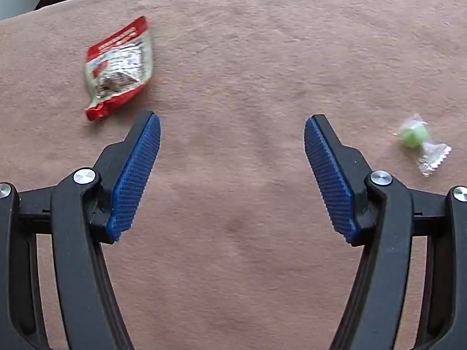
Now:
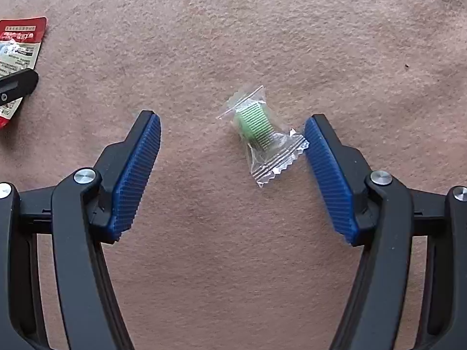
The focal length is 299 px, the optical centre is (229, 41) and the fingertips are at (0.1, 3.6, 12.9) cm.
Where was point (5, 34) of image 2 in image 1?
[134, 42]
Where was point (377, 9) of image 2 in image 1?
out of view
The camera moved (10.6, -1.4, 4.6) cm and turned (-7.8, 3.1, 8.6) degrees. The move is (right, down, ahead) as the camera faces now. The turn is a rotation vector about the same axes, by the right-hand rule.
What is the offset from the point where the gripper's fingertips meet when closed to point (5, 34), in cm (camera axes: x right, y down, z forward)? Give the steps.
In image 1: (134, 42)
Lens distortion: too large to triangulate
Depth by eye ≈ 22.0 cm
Right of the camera ≈ -20.8 cm
Down from the camera ≈ -0.7 cm
From the fingertips = (right, down, depth) − fingertips = (-20.8, -0.7, 22.0) − (0.1, 3.6, 12.9) = (-20.9, -4.3, 9.1) cm
Between the fingers? no
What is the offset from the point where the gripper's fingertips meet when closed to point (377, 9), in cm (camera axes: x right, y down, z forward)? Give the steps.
In image 1: out of view, so can't triangulate
Depth by eye ≈ 13.7 cm
Right of the camera ≈ 7.4 cm
Down from the camera ≈ -1.6 cm
From the fingertips = (right, down, depth) − fingertips = (7.4, -1.6, 13.7) − (0.1, 3.6, 12.9) = (7.3, -5.2, 0.8) cm
Between the fingers? no
